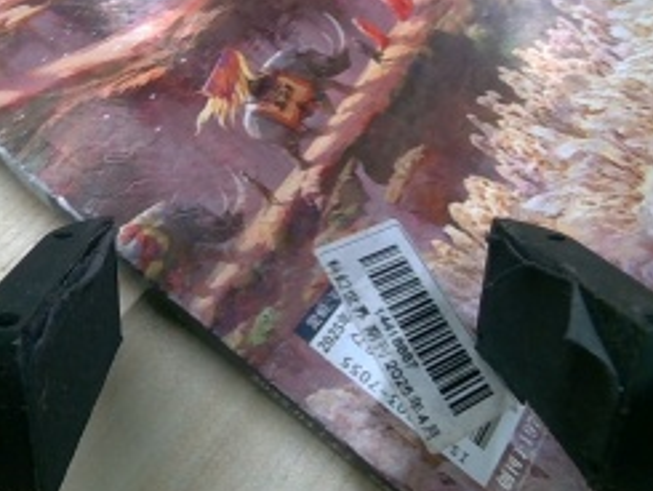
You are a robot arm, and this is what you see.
- Tell me which of the book at <283, 84> and the barcode sticker at <417, 337> sits nearer to the lens.
- The barcode sticker
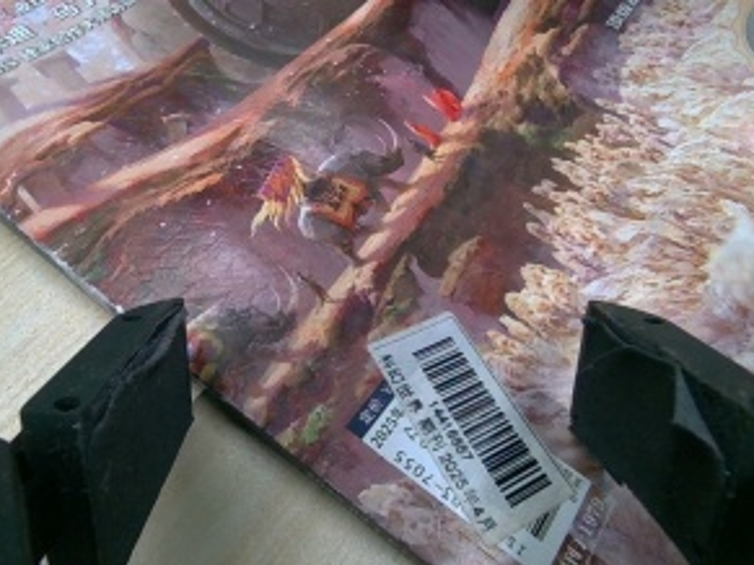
- Tell me which of the book at <351, 169> and the barcode sticker at <491, 457> sits nearer to the lens.
- The barcode sticker
